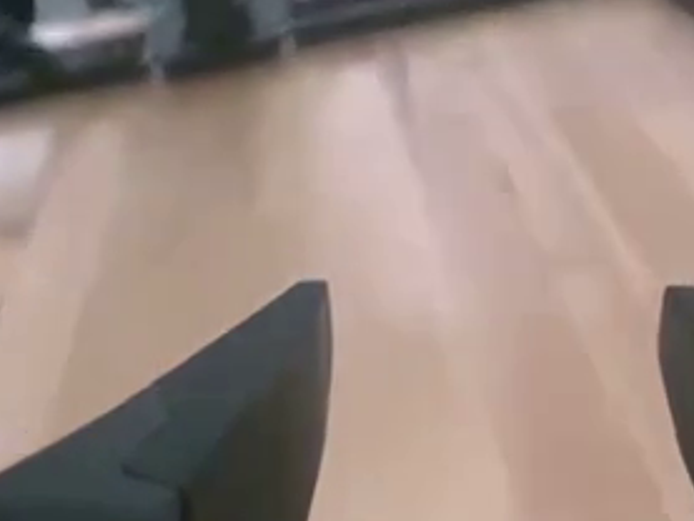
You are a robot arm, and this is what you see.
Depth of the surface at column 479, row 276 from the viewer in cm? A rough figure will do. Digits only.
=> 41
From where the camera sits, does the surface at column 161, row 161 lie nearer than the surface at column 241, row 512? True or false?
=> false
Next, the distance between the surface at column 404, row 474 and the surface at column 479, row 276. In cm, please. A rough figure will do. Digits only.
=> 12
